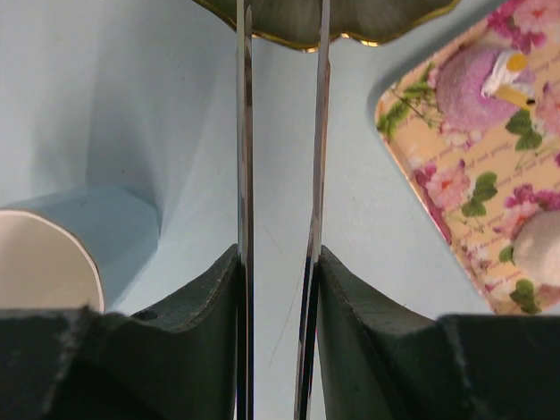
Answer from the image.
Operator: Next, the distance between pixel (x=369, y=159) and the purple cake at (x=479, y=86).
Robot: 8.4 cm
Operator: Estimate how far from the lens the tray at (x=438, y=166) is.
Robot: 25.8 cm
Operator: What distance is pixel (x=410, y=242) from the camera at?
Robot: 27.8 cm
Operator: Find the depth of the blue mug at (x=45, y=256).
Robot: 21.8 cm
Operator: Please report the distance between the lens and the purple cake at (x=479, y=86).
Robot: 21.7 cm
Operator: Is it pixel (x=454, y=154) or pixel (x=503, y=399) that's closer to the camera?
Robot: pixel (x=503, y=399)
